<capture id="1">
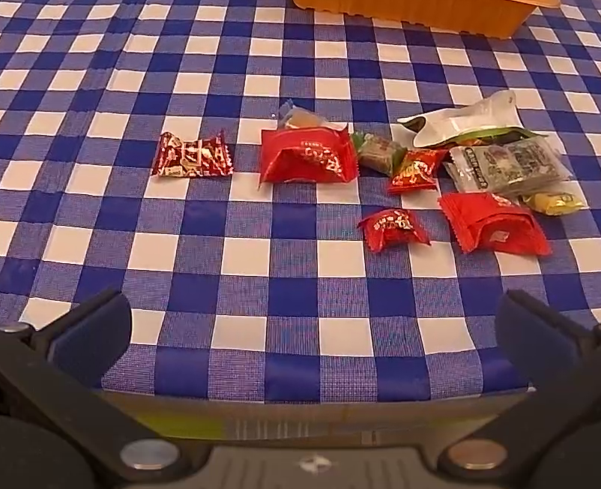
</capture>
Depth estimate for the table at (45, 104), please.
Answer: 40.5 cm
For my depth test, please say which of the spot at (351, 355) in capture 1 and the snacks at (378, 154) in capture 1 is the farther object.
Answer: the snacks at (378, 154) in capture 1
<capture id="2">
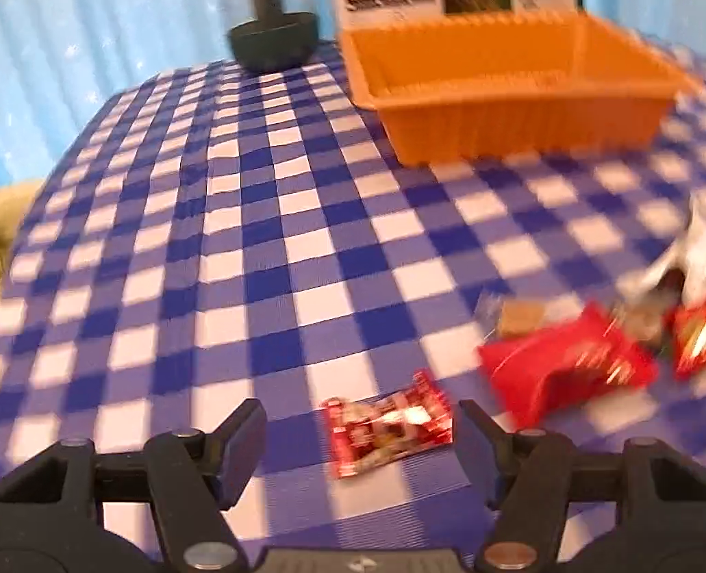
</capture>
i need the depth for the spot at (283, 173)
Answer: 39.1 cm
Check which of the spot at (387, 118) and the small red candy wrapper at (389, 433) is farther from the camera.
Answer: the spot at (387, 118)
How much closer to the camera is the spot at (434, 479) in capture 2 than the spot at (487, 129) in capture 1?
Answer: 19.2 cm
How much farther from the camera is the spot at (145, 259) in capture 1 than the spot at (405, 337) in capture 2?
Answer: 8.1 cm
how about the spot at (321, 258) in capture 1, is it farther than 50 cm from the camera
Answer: nope
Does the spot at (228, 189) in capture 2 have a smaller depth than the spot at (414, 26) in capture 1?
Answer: yep
